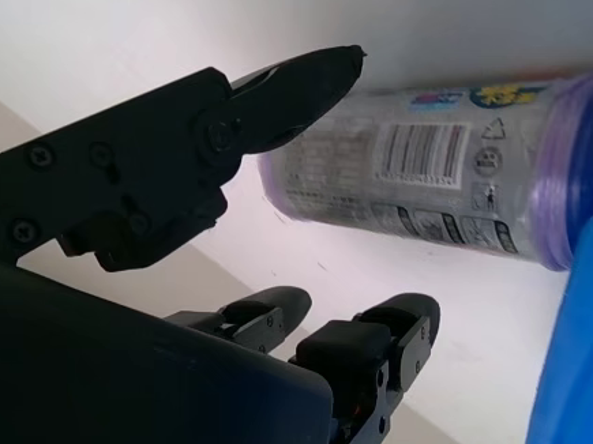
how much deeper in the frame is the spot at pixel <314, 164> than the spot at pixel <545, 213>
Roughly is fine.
45mm.
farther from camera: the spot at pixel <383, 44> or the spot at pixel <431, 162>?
The spot at pixel <383, 44>.
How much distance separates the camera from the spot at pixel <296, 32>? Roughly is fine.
188mm.
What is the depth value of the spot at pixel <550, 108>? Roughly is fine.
122mm.
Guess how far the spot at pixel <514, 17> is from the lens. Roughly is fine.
140mm.
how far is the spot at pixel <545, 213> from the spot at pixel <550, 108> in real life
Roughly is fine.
24mm.
